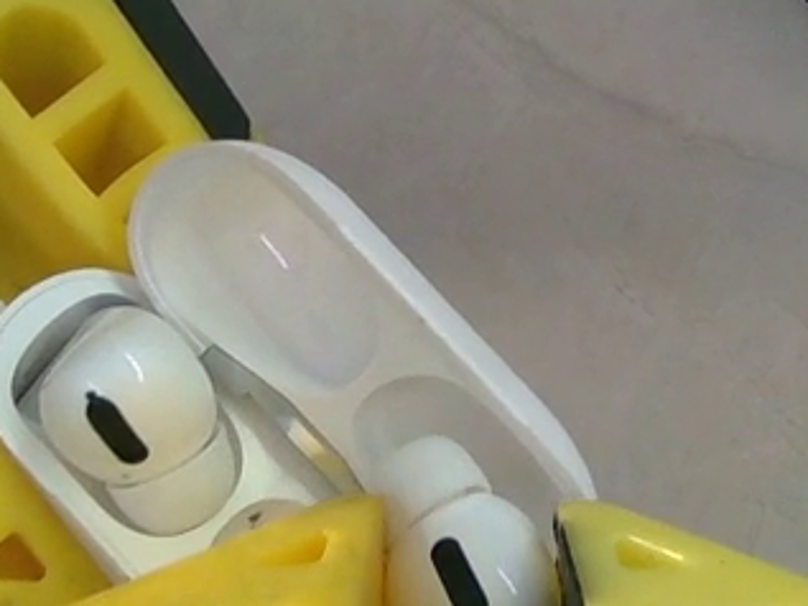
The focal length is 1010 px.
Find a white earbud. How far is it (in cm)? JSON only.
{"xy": [131, 416], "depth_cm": 9.2}
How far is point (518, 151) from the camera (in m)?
0.366
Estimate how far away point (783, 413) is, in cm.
33.1
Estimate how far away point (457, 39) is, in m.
0.387
